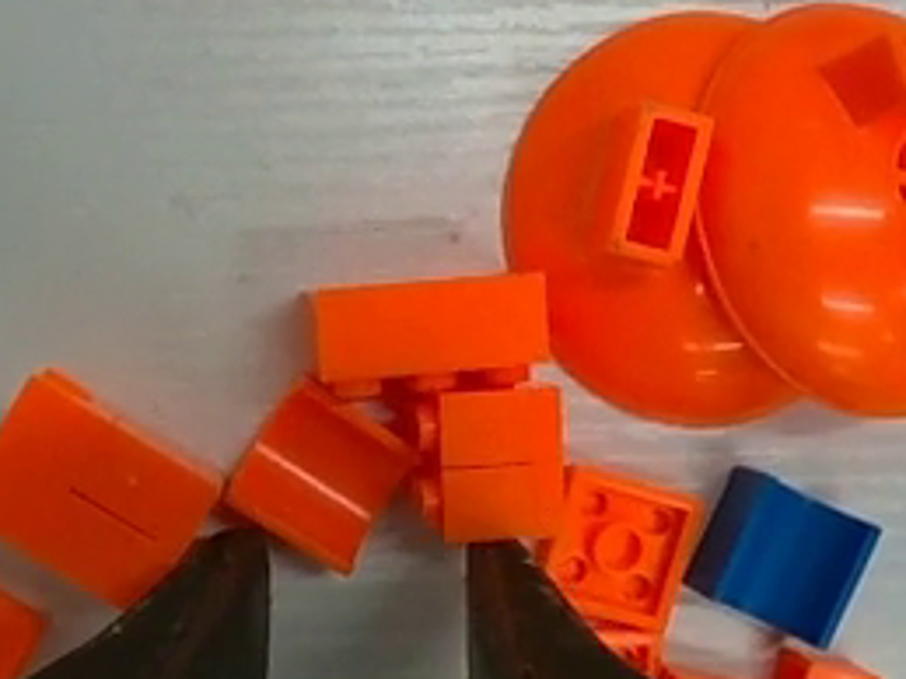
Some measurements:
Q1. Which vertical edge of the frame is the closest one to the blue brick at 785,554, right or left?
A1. Right

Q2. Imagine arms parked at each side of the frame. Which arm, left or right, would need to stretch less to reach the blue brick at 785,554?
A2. Right

